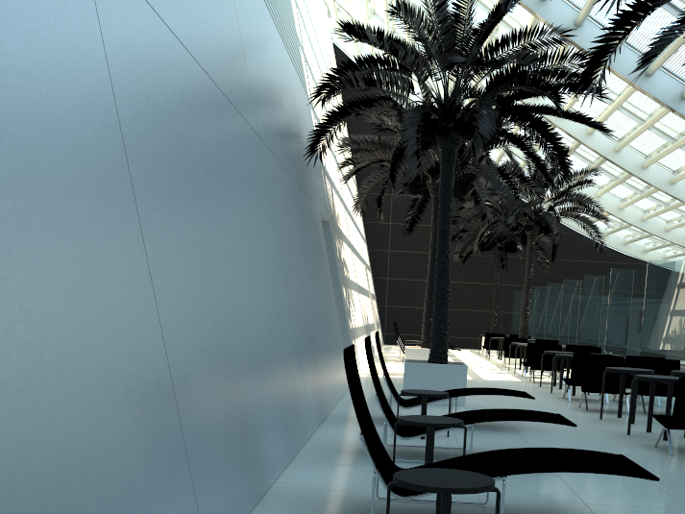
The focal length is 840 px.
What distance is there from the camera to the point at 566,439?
968cm

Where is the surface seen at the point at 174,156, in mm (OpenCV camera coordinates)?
(-1035, -600, 5496)

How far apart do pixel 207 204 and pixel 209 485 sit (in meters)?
2.26

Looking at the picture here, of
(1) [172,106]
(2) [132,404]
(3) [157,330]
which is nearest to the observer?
(2) [132,404]

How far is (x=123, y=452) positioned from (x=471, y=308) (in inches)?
1386

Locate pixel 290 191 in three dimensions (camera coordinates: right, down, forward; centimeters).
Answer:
(-68, -84, 1161)

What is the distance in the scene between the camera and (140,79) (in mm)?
5089

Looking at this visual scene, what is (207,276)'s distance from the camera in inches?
225

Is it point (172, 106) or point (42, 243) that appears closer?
point (42, 243)

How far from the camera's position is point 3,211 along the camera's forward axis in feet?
9.63

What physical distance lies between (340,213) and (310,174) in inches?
272

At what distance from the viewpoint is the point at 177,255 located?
5.05m

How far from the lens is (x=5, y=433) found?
8.41ft

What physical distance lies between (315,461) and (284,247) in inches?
123

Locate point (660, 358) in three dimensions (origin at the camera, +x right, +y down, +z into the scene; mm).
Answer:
(5631, 1757, 14477)

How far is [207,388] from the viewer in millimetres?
5081

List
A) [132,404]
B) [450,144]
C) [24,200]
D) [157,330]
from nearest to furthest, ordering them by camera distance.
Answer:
[24,200], [132,404], [157,330], [450,144]

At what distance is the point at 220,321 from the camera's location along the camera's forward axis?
5803 millimetres

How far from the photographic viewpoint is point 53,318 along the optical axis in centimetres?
312

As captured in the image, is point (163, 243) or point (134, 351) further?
point (163, 243)

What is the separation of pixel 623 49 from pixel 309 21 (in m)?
8.41

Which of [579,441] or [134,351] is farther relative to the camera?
[579,441]

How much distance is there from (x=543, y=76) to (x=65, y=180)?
10782mm
